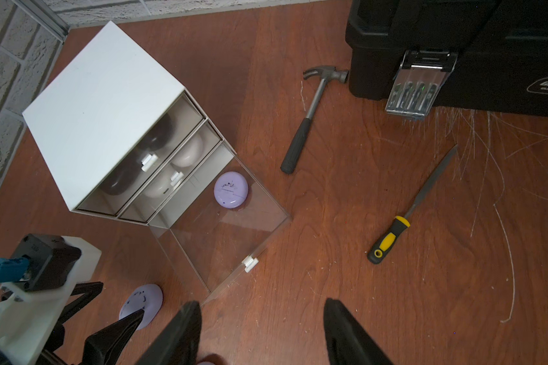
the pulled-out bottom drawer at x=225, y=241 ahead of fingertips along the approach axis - 7 inches
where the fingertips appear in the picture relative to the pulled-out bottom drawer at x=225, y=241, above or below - below
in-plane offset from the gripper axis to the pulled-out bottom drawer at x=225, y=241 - 2 inches to the left and 4 inches down
